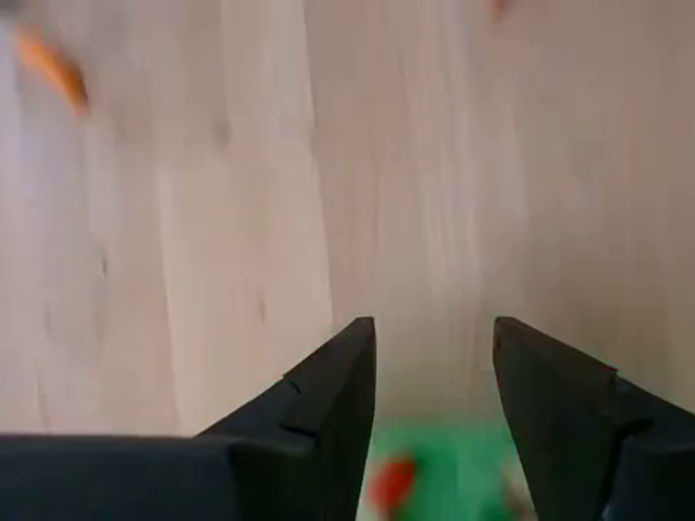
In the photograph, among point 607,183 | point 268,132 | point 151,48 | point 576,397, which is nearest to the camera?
point 576,397

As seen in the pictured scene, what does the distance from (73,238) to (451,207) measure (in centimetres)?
21.0

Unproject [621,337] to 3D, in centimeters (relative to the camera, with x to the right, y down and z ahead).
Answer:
(11.1, 3.1, 17.8)

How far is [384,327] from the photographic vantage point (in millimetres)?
213

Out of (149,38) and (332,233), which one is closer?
(332,233)

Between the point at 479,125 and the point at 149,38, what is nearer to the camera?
the point at 479,125

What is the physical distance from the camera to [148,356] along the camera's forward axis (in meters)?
0.257

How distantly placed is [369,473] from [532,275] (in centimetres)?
11.6

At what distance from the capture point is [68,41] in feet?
0.917

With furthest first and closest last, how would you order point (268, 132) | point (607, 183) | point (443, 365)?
point (268, 132) → point (443, 365) → point (607, 183)

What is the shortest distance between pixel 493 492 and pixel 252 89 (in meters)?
0.219

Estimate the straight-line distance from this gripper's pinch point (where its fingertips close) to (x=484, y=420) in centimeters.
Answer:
10.8

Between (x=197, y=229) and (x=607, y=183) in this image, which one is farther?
(x=197, y=229)

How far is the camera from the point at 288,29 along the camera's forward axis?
23.2 centimetres

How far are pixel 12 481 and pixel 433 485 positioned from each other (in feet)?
0.640

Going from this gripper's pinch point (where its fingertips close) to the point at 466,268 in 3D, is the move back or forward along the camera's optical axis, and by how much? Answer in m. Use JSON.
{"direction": "forward", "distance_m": 0.093}

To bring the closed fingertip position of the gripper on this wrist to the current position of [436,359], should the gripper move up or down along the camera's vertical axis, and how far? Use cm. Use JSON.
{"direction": "down", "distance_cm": 2.4}

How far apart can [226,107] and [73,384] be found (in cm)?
17.5

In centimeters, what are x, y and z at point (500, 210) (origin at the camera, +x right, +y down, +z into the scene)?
(6.6, -2.1, 19.6)

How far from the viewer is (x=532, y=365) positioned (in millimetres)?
80

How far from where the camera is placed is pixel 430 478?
0.669ft

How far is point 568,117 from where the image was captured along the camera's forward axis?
187 millimetres

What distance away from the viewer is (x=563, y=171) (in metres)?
0.187

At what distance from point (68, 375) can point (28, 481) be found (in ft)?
0.899

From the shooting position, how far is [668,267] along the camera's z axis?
17.3 cm

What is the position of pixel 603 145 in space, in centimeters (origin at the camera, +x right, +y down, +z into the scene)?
(10.4, -4.7, 18.2)

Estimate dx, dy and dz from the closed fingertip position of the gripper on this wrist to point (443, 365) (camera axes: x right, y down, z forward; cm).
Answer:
(2.2, 2.6, 9.5)
